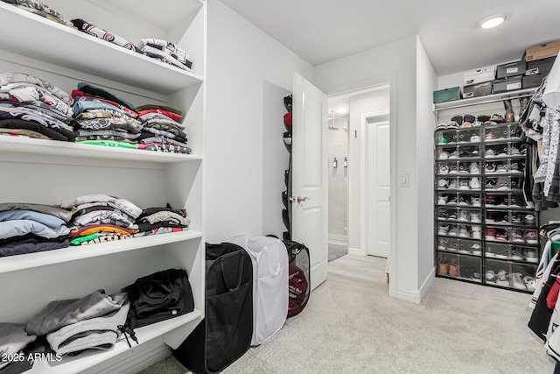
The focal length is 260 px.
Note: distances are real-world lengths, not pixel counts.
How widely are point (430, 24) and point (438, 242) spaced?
233 cm

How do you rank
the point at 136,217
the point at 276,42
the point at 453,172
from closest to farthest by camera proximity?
the point at 136,217 → the point at 276,42 → the point at 453,172

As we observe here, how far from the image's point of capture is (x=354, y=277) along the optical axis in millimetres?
3109

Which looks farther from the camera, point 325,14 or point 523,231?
point 523,231

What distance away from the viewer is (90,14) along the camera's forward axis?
132cm

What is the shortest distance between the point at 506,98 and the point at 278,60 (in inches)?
98.8

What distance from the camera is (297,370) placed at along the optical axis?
4.94 feet

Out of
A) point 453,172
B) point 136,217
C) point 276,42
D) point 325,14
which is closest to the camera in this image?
point 136,217

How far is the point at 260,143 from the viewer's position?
236 cm

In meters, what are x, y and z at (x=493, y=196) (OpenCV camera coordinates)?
(2.38, 0.11, 2.95)

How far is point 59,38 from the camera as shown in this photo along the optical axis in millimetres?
1015

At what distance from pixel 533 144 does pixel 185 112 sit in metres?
3.03

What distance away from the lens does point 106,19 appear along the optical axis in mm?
1379

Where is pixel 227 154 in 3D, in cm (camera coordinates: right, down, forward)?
(-41, -25, 203)

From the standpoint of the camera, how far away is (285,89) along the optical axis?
8.69 feet

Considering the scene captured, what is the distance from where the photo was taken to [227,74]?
2.03 meters

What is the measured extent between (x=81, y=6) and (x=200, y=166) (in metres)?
0.96

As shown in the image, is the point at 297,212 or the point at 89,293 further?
the point at 297,212

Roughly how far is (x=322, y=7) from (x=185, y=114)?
140cm

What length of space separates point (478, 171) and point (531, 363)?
2.00 m

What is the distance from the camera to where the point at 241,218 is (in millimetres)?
2164

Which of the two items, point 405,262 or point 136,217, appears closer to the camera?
point 136,217

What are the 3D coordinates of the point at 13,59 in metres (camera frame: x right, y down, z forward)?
(-1.13, -0.54, 1.12)
